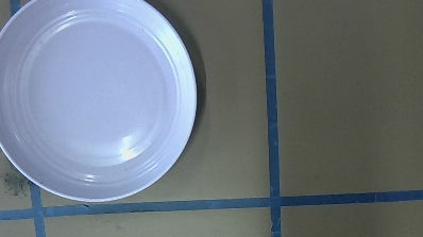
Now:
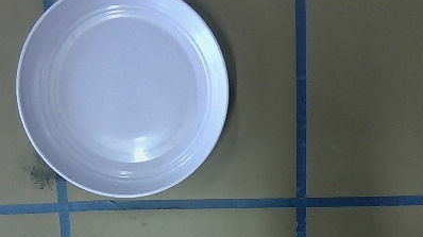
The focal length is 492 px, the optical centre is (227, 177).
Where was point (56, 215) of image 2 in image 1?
[31, 221]
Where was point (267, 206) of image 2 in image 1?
[241, 206]
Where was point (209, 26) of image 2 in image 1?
[175, 26]
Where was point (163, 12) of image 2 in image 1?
[129, 14]
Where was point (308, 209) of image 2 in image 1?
[283, 209]
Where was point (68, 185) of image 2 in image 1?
[41, 191]
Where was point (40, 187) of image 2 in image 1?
[14, 193]
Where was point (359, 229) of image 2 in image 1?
[335, 226]
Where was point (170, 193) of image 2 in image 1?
[143, 196]
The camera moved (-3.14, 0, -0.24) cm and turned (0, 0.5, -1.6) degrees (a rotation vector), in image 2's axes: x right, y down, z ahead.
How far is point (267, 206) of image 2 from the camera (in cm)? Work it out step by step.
Same point in image 1: (241, 206)
Lens distortion: small
Corrected for the turn = (241, 206) rotated by (0, -0.5, 1.6) degrees = (236, 206)
Disparity in x = 236 - 267 = -31 px
Pixels from centre = 236 - 227 = 9 px
Depth = (focal length * move right - pixels from centre * move ahead) / disparity = (492 * (-3.14) - 9 * (-0.24)) / (-31) = (-1544.88 - (-2.16)) / (-31) = -1542.72 / (-31) = 49.8 cm
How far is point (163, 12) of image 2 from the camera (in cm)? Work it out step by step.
Same point in image 1: (129, 14)
Lens distortion: small
Corrected for the turn = (129, 14) rotated by (0, -0.5, 1.6) degrees = (129, 11)
Disparity in x = 129 - 163 = -34 px
Pixels from centre = 129 - 227 = -98 px
Depth = (focal length * move right - pixels from centre * move ahead) / disparity = (492 * (-3.14) - (-98) * (-0.24)) / (-34) = (-1544.88 - 23.52) / (-34) = -1568.4 / (-34) = 46.1 cm
